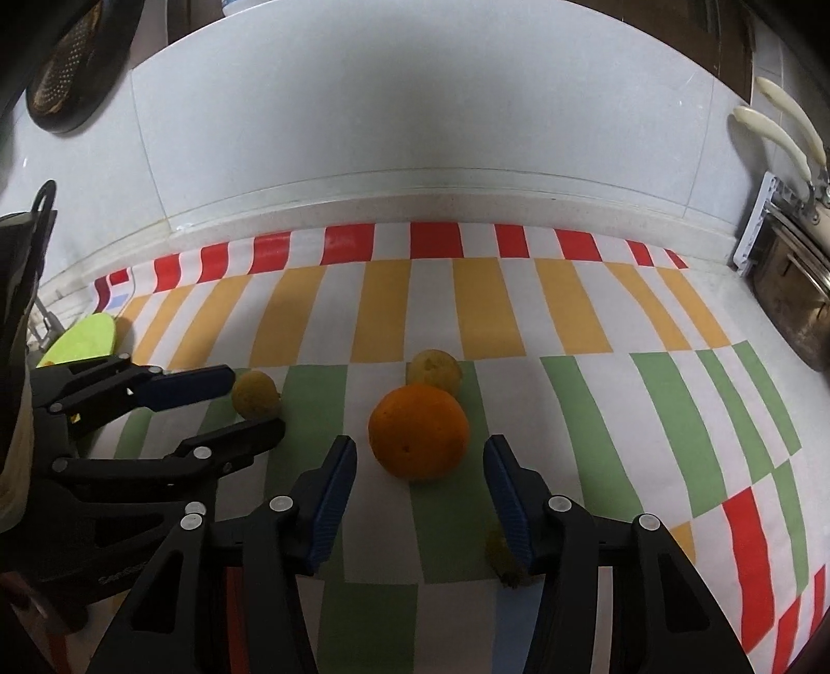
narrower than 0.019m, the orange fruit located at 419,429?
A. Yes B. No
B
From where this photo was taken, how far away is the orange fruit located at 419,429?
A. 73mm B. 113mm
B
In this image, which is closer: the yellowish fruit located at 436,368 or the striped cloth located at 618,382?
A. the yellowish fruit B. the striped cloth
A
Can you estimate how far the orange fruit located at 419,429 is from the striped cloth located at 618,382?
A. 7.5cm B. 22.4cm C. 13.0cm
C
